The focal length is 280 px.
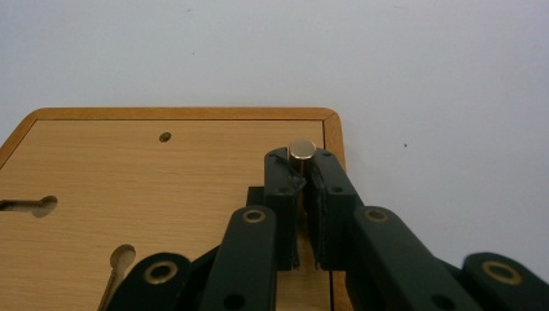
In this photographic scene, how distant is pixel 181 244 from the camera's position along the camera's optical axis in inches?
3.59

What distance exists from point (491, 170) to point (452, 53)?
0.10 metres

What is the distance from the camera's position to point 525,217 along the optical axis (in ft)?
0.42

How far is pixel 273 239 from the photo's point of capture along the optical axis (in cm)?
6.2

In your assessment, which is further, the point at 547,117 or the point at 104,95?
the point at 104,95

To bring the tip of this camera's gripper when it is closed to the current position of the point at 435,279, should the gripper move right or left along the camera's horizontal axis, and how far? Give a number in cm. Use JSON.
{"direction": "right", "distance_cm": 2.1}

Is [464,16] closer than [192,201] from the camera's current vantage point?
No

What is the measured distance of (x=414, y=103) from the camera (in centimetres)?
17.3

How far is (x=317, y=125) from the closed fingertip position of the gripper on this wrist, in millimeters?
32

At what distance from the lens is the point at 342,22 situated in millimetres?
225

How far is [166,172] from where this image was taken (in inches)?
4.52

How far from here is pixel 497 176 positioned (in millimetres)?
141

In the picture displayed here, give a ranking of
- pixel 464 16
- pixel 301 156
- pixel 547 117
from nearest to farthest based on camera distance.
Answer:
pixel 301 156, pixel 547 117, pixel 464 16

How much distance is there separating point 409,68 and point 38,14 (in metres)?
0.33

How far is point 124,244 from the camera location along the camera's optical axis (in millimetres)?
93

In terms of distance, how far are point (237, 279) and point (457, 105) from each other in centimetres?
17.5

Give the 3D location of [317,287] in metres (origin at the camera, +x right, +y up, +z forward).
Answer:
(0.013, -0.039, 0.083)

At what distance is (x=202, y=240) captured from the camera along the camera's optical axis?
3.60 inches

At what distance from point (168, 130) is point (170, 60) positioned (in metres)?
0.10

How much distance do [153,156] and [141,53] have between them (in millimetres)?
132

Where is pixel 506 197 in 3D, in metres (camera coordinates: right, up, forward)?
(0.113, -0.021, 0.135)

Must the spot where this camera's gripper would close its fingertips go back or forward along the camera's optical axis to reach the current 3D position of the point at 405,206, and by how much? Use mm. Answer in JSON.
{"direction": "forward", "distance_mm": 23}

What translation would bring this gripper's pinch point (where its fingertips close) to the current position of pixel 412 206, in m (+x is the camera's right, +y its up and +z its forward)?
(0.058, -0.018, 0.022)

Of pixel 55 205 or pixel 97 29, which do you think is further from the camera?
pixel 97 29

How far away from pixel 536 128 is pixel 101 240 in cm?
21.9

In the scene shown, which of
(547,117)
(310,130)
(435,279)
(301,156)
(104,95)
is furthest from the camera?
(104,95)

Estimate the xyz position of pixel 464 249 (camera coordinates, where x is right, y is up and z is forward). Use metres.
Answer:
(0.083, -0.041, 0.122)
